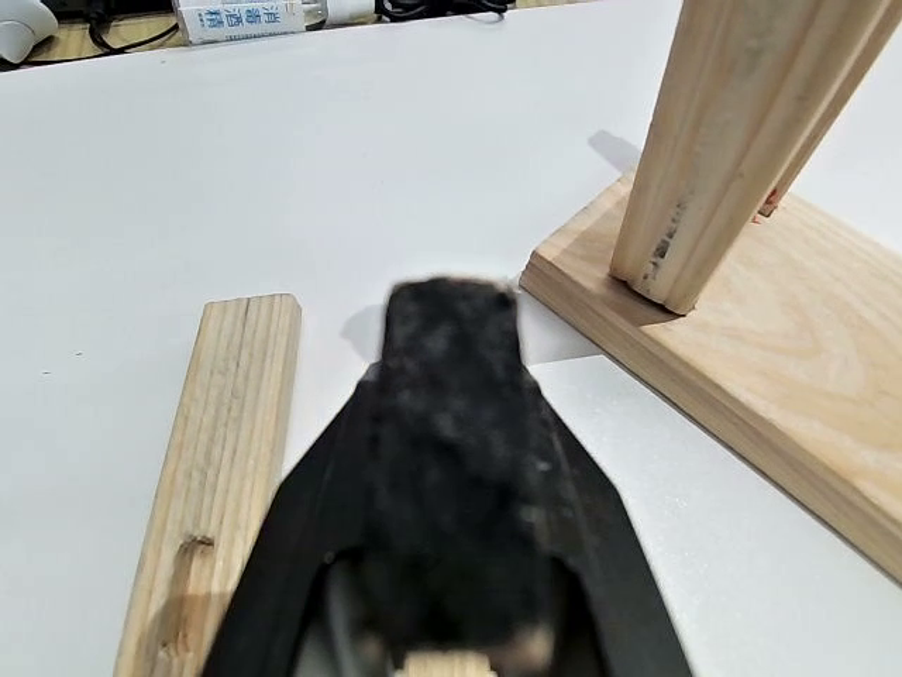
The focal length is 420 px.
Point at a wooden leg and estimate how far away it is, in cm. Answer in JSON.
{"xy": [756, 74], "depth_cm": 9.5}
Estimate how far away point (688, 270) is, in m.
0.15
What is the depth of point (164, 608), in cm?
12.5
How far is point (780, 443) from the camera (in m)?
0.16
